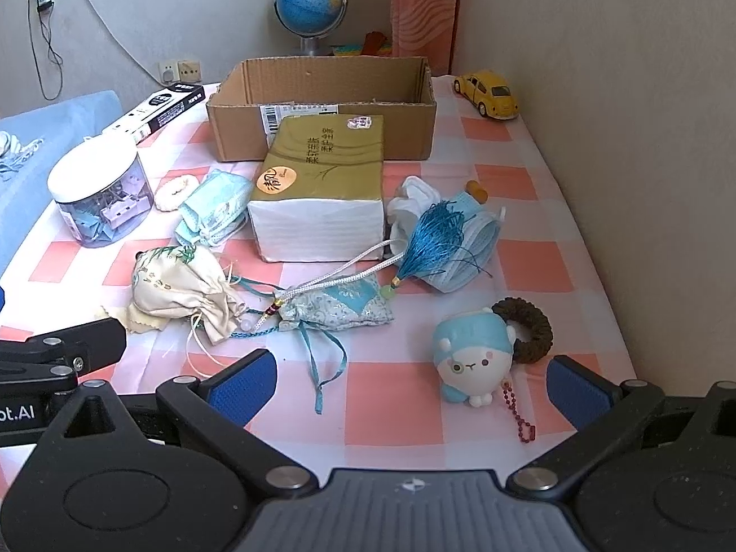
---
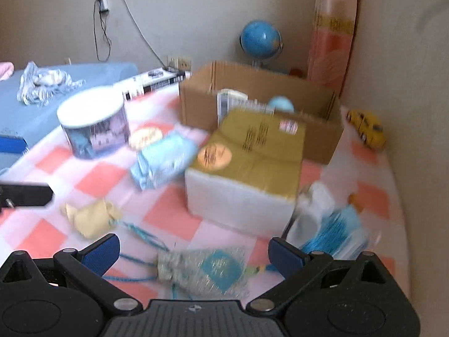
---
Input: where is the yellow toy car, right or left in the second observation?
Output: Right
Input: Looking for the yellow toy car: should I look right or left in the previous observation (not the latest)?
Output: Right
